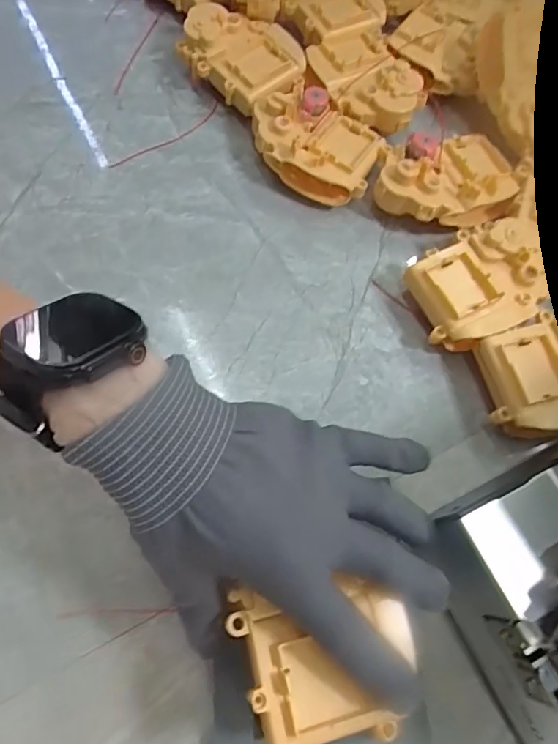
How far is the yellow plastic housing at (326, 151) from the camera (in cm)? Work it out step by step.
Endpoints: (257, 101), (366, 189)
Physical size: about 10.5 cm
Size in pixels = sqrt((366 - 257)^2 + (189 - 101)^2) = 140 px
Focal length: about 500 px
Depth = focal length * physical size / size in pixels = 500 * 10.5 / 140 = 37.5 cm
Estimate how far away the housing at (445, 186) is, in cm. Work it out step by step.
Endpoints: (372, 193), (517, 177)
Physical size: about 10.8 cm
Size in pixels = sqrt((517 - 372)^2 + (193 - 177)^2) = 146 px
Depth = focal length * physical size / size in pixels = 500 * 10.8 / 146 = 37.0 cm
